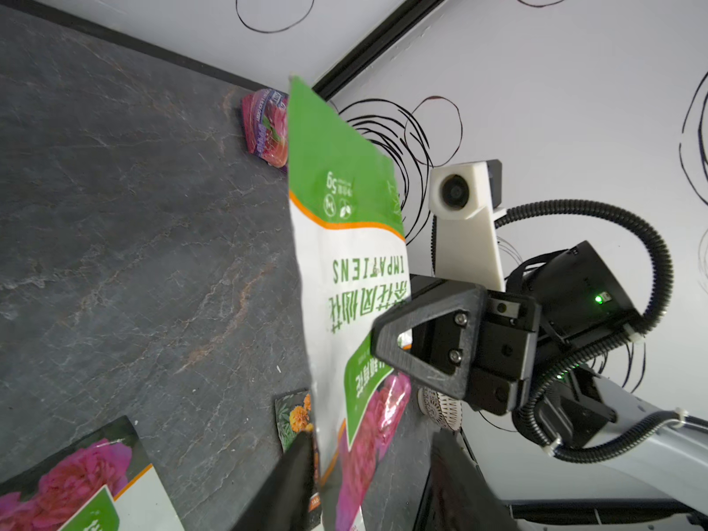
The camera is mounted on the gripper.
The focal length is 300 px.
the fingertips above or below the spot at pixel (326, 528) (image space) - above
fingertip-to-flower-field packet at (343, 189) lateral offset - 1.0 centimeters left
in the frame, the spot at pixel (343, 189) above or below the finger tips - above
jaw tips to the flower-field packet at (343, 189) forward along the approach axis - 4.4 centimeters
